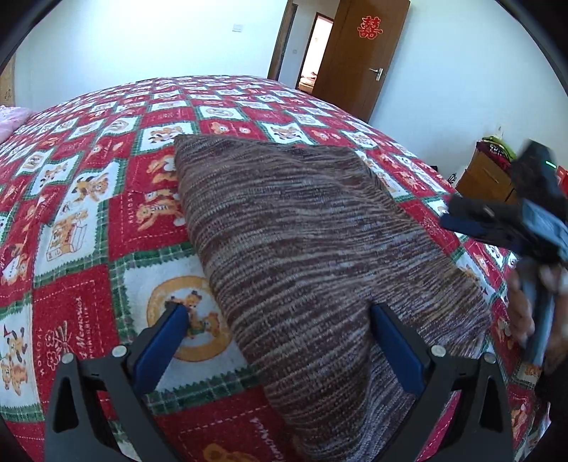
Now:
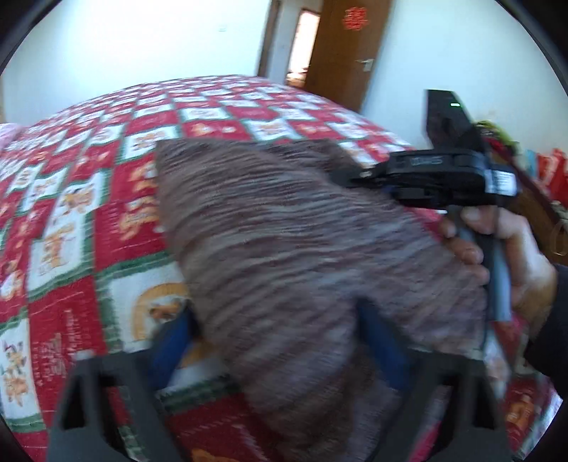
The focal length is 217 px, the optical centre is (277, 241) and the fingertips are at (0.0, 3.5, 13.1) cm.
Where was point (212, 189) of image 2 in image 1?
[238, 187]
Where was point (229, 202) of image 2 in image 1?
[255, 202]
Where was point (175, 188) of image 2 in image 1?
[199, 184]
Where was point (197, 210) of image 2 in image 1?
[223, 208]
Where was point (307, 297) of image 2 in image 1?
[327, 298]
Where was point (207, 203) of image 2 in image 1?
[232, 201]
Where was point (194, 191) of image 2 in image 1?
[219, 188]
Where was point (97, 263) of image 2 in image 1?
[110, 252]
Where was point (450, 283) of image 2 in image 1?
[453, 292]
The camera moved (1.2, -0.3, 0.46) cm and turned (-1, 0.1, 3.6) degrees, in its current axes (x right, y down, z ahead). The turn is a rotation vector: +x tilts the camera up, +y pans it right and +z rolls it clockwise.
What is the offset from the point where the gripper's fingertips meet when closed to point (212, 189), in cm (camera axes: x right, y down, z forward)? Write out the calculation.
Same point in image 1: (238, 187)
Lens distortion: too large to triangulate
Estimated depth ≈ 12.8 cm
Right of the camera ≈ -4.1 cm
Down from the camera ≈ -3.3 cm
From the fingertips = (right, down, depth) − fingertips = (-4.1, -3.3, 12.8) − (0.0, 3.5, 13.1) = (-4.1, -6.8, -0.3) cm
Is that point where the fingertips would close? no
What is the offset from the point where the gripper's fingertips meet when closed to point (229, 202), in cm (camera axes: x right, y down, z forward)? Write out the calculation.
Same point in image 1: (255, 202)
Lens distortion: small
Without the rotation = (255, 202) rotated by (1, -0.1, -3.6) degrees = (252, 200)
Parallax in x = 252 − 229 = 23 px
Pixels from centre = 252 − 277 = -25 px
Depth = (focal length × move right − pixels from centre × move ahead) ÷ parallax = (217 × 1.2 − (-25) × 0.46) ÷ 23 = (260.4 − (-11.5)) ÷ 23 = 271.9 ÷ 23 = 11.8 cm
Right of the camera = (x − centre x) × depth ÷ focal length = (229 − 277) × 11.8 ÷ 217 = -2.6 cm
Down from the camera = (y − centre y) × depth ÷ focal length = (202 − 241) × 11.8 ÷ 217 = -2.1 cm
From the fingertips = (right, down, depth) − fingertips = (-2.6, -2.1, 11.8) − (0.0, 3.5, 13.1) = (-2.6, -5.6, -1.3) cm
Is that point where the fingertips would close? no
